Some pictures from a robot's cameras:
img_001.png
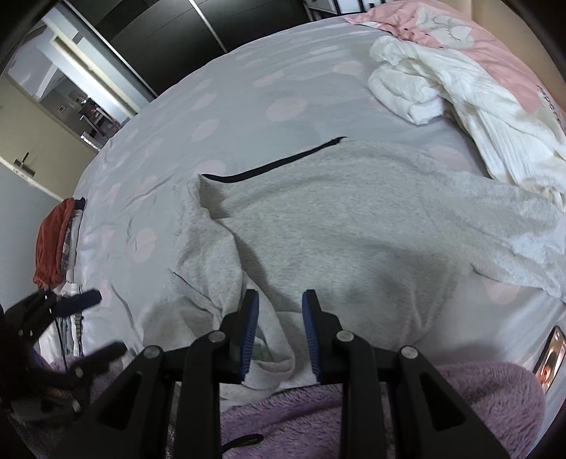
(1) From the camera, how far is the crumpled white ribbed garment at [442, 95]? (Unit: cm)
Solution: 17.3
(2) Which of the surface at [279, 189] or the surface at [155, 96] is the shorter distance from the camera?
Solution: surface at [279, 189]
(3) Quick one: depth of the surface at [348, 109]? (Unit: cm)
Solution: 26.7
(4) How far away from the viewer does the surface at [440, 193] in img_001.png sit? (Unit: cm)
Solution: 18.5
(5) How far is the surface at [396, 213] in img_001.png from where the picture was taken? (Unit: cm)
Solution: 19.6
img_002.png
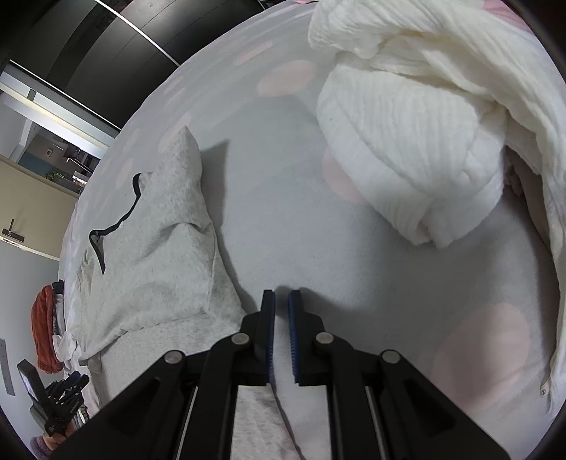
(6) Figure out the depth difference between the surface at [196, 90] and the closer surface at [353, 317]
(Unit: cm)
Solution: 18.1
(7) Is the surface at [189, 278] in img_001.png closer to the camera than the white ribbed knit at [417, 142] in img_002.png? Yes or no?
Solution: No.
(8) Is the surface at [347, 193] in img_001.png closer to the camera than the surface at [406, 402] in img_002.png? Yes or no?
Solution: No.
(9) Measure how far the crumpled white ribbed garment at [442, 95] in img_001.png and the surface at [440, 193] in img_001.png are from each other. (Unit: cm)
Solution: 13.7
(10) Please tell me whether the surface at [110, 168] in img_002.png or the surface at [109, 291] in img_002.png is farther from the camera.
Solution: surface at [110, 168] in img_002.png
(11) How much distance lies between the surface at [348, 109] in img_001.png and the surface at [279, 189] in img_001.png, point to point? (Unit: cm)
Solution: 16.6
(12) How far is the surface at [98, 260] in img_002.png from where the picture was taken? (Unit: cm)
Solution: 26.3
